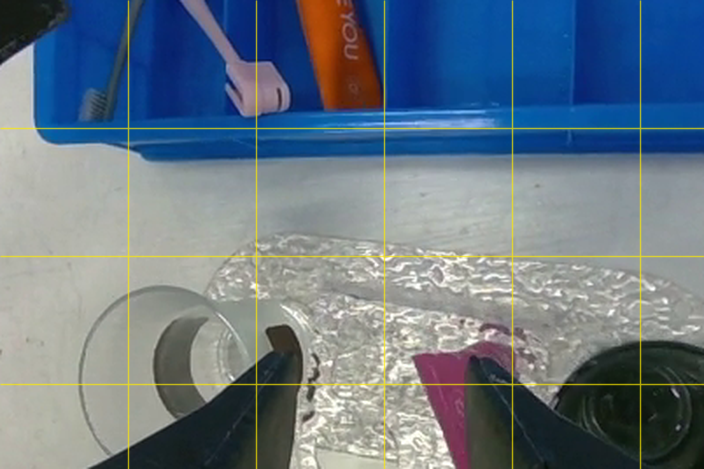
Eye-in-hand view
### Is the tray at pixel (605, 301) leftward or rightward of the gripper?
The answer is right.

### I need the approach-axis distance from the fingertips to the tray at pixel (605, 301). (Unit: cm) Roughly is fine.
Around 14 centimeters to go.

